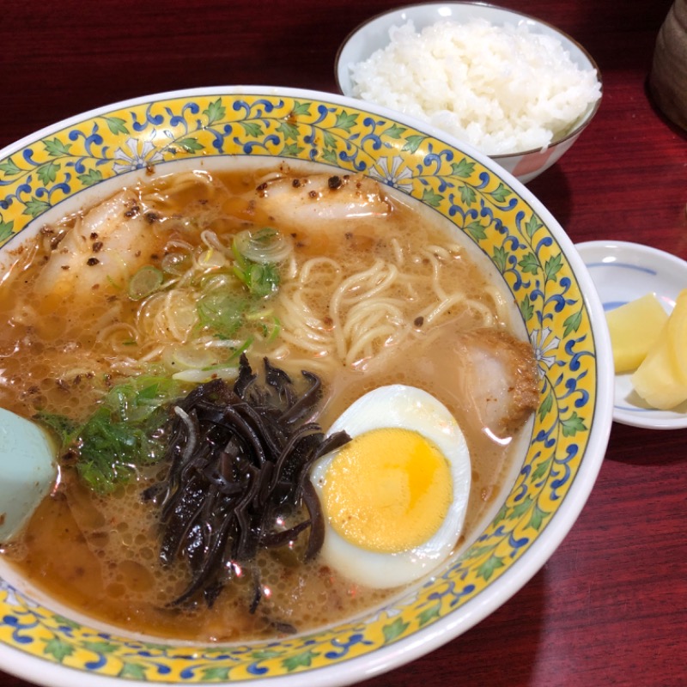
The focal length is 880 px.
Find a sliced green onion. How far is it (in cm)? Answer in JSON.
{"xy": [262, 246], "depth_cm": 29.2}
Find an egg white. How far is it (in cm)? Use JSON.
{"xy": [451, 447], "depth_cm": 24.5}
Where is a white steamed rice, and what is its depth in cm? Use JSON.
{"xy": [479, 82], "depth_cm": 33.4}
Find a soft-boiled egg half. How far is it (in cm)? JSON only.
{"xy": [393, 488], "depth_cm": 23.4}
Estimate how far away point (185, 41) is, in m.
0.38
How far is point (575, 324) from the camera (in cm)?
22.8
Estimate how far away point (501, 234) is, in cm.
25.8
